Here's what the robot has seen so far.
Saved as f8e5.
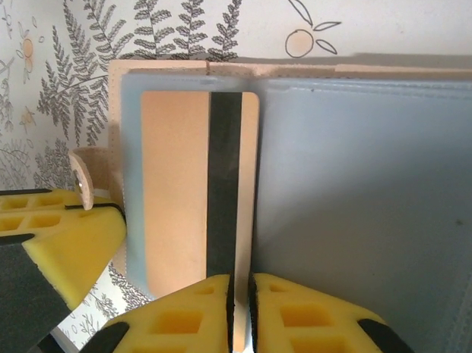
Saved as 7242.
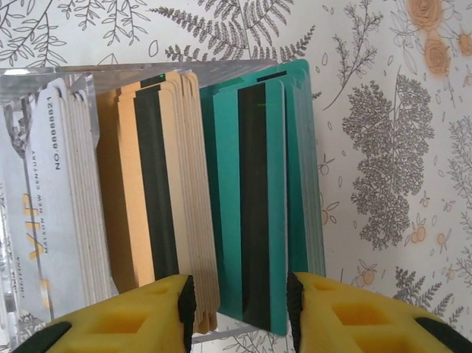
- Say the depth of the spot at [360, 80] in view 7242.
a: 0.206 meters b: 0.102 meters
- a
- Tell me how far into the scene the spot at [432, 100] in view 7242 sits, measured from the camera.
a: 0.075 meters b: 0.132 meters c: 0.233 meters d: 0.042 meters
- c
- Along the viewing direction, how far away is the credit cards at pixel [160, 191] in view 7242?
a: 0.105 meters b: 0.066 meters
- a
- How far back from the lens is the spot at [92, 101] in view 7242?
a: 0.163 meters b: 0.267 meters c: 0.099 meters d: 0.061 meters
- c
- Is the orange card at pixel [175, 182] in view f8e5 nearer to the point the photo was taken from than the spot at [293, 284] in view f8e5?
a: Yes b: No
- b
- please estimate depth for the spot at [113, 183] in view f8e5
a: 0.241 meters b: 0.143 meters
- b
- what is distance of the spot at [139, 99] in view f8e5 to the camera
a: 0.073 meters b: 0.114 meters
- b
